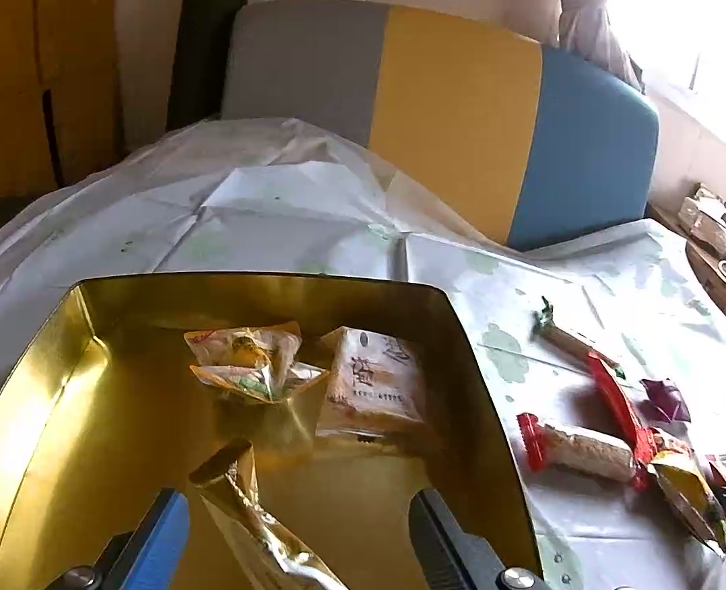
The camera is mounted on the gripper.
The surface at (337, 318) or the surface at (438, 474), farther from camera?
The surface at (337, 318).

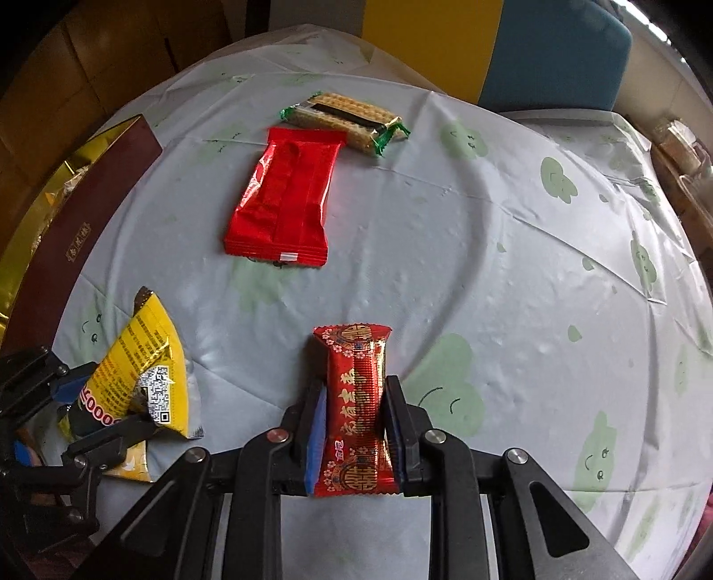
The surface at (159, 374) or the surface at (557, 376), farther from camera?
The surface at (557, 376).

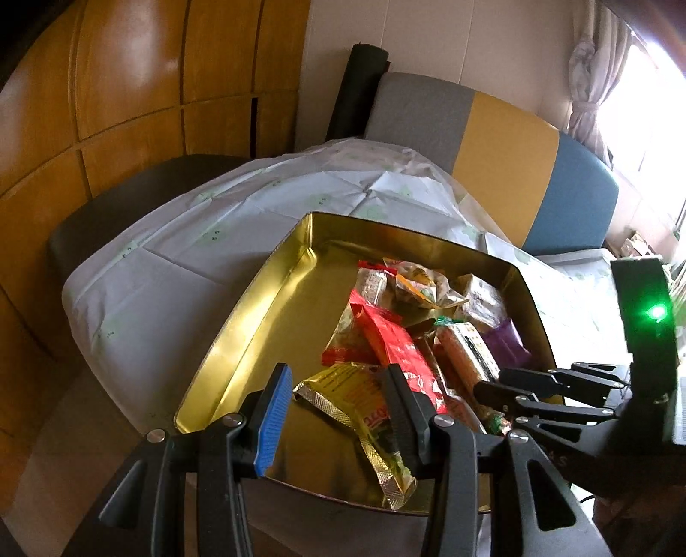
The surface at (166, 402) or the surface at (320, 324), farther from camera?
The surface at (320, 324).

